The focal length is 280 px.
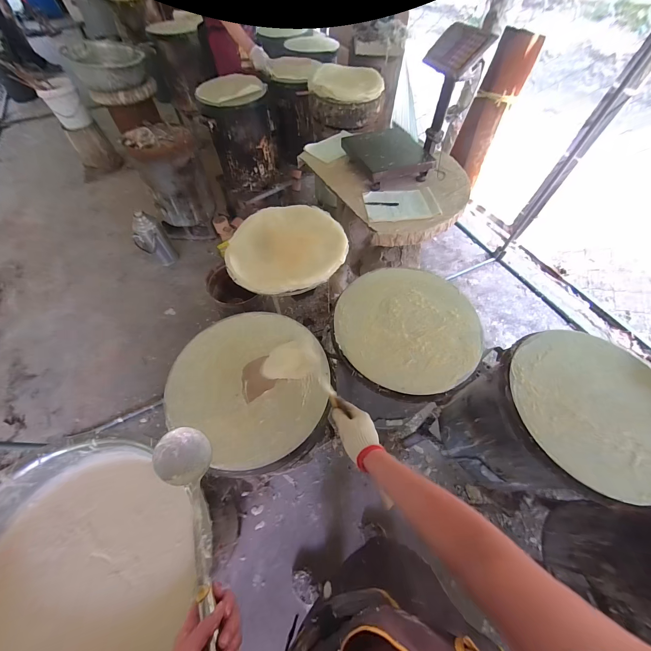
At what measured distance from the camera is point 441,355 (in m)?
0.700

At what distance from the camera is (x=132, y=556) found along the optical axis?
2.092 ft

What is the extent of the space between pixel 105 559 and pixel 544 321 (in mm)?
2265

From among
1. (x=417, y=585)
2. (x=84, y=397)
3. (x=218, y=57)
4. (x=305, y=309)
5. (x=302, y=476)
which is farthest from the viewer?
(x=218, y=57)

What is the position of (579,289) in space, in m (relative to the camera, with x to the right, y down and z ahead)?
(1.906, -0.271, 2.077)

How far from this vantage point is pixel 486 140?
2.044 metres

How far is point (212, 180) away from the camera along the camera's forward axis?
2.102 meters

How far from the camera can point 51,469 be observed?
2.203 ft

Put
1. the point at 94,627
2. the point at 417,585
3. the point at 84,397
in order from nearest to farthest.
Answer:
the point at 417,585 → the point at 94,627 → the point at 84,397

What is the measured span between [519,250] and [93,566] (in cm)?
283.4

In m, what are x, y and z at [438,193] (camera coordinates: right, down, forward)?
(0.509, -0.594, 1.248)

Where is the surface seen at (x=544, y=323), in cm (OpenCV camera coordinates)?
(138.4, -1.4, 174.9)

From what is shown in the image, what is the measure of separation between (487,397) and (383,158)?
1.038 metres

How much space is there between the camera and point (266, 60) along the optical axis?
1.763 meters

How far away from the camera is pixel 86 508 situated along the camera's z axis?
0.678 metres

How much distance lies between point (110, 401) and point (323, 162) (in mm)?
1662

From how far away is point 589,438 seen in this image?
59.5cm

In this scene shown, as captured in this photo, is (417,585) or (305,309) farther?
(305,309)

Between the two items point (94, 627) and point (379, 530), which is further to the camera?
point (379, 530)

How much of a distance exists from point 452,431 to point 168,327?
163.4 cm

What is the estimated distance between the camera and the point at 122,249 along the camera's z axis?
2028 mm

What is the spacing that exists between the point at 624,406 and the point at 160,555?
1.135 m

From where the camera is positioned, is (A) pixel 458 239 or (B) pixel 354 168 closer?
(B) pixel 354 168
